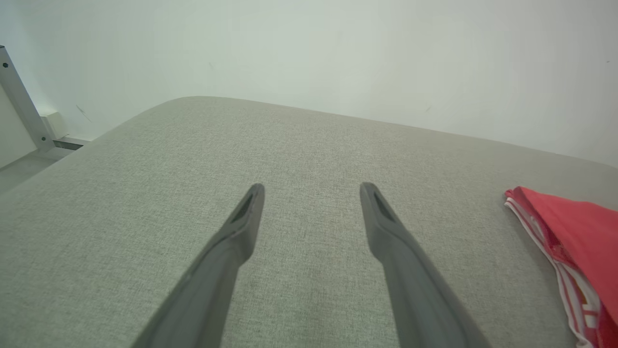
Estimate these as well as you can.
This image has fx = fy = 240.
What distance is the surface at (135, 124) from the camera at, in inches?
~14 in

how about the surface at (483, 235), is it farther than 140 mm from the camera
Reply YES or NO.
YES

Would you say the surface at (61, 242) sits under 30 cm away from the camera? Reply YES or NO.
YES

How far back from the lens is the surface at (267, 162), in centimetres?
~29 cm

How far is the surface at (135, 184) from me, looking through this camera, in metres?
~0.25 m

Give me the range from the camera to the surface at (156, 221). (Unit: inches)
~8 in

